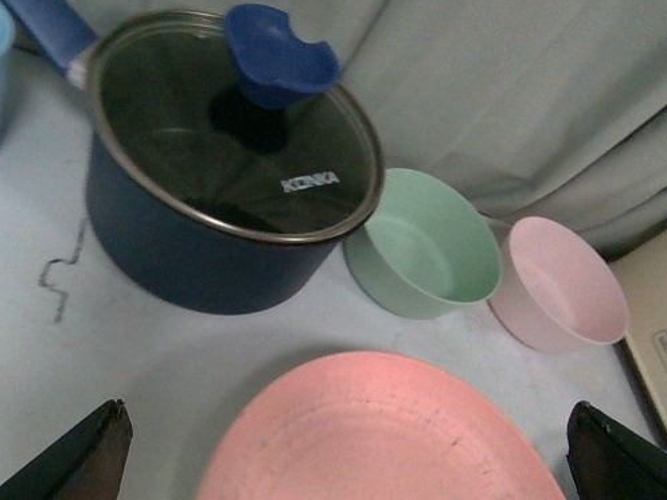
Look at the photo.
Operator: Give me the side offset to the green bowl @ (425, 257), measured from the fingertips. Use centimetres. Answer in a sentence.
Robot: The side offset from the fingertips to the green bowl @ (425, 257) works out to 10.0 cm to the right.
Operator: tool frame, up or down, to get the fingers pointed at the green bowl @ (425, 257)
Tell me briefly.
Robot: Move the gripper down.
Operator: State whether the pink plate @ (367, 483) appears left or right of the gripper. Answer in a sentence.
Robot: Aligning the TCP with the pink plate @ (367, 483) requires a shift to the right.
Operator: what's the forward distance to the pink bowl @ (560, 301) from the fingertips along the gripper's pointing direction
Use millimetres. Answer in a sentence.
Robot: Depth-wise, along the approach, the pink bowl @ (560, 301) lies in front of the fingers by 325 mm.
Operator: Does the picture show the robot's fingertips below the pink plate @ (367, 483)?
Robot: No.
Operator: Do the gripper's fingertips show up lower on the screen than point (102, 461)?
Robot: No.
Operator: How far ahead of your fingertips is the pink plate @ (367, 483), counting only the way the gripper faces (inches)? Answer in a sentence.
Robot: Looking down the gripper's axis, the fingertips are behind the pink plate @ (367, 483) by 4.9 in.
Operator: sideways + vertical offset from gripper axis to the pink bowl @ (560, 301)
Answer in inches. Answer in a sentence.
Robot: It's 9.1 in to the right and 6.8 in down in the gripper's frame.
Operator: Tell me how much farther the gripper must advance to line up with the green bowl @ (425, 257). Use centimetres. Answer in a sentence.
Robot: In the pointing direction, the distance still to close between the jaws and the green bowl @ (425, 257) is 30.5 cm.
